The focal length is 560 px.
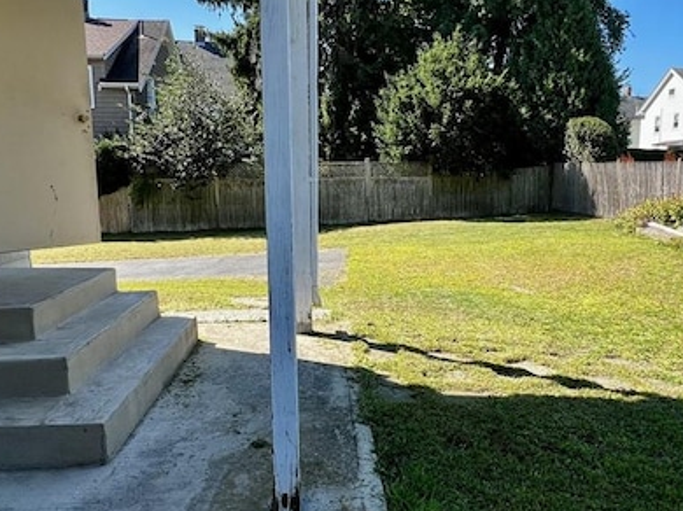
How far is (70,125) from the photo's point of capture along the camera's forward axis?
13.6ft

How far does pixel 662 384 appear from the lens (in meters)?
3.17

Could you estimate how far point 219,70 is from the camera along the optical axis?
20162mm

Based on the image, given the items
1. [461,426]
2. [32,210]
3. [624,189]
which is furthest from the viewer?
[624,189]

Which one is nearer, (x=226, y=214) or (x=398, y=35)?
(x=226, y=214)

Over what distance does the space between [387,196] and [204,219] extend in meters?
4.65

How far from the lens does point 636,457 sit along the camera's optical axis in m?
2.33

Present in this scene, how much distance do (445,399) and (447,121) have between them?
12.1 m

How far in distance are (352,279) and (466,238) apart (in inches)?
158

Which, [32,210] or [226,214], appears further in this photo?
[226,214]

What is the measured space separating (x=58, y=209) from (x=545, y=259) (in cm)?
575

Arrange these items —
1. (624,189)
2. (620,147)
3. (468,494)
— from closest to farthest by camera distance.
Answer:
(468,494) < (624,189) < (620,147)

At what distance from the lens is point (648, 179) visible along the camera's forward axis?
439 inches

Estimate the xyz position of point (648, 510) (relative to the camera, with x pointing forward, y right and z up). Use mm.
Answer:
(1958, 1118, -926)

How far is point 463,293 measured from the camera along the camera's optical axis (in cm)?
567

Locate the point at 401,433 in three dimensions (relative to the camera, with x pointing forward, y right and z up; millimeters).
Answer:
(2611, 288, -826)

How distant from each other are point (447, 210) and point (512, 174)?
2.13 metres

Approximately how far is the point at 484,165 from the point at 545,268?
8528 millimetres

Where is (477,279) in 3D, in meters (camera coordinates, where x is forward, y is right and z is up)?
(6.39, 1.58, -0.27)

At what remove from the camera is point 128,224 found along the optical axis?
1348 centimetres

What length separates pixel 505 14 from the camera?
1673 centimetres

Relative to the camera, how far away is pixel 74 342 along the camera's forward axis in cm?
276

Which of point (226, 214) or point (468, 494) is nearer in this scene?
point (468, 494)
